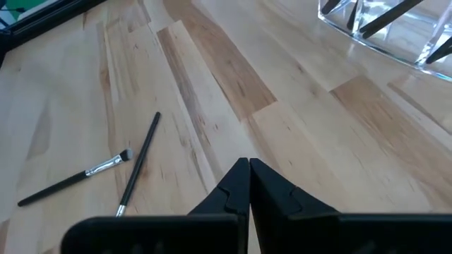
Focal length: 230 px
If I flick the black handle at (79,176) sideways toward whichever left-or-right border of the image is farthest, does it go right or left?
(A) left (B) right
(B) right
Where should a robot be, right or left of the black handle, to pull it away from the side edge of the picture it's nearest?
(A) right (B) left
(A) right
